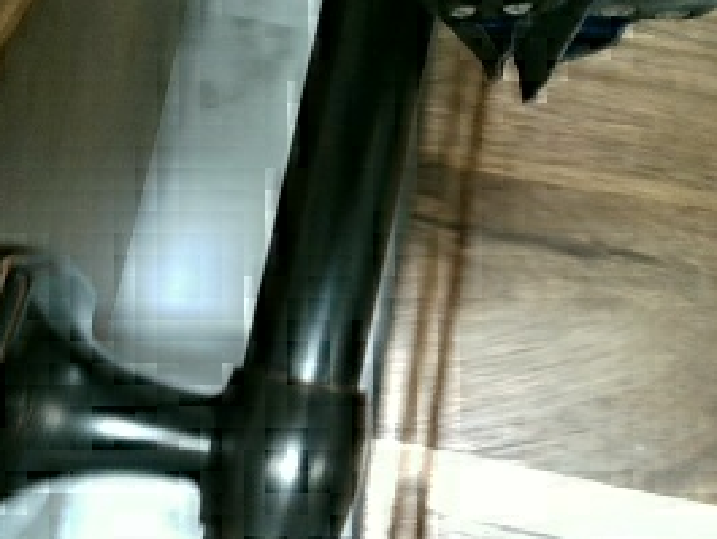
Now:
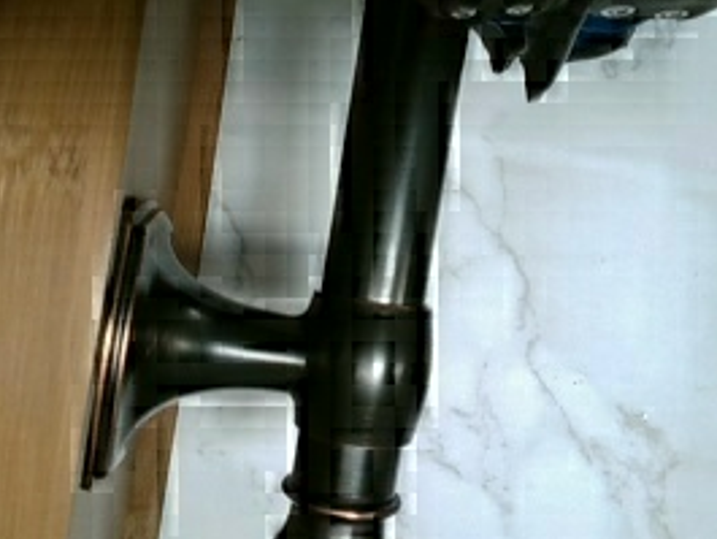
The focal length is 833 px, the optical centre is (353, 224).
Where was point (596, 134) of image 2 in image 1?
[193, 162]
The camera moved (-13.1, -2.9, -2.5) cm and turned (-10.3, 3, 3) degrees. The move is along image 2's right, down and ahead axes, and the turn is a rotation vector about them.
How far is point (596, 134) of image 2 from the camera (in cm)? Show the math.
In image 1: (193, 162)
Lens distortion: small
With the camera's turn undone = (193, 162) rotated by (10.3, -3, -3) degrees = (135, 16)
Disparity in x = 135 - 596 = -461 px
Pixels from centre = 135 - 353 = -218 px
Depth = (focal length · move right - pixels from centre · move ahead) / disparity = (833 · (-13.1) - (-218) · (-2.5)) / (-461) = (-10912.3 - 545) / (-461) = -11457.3 / (-461) = 24.9 cm
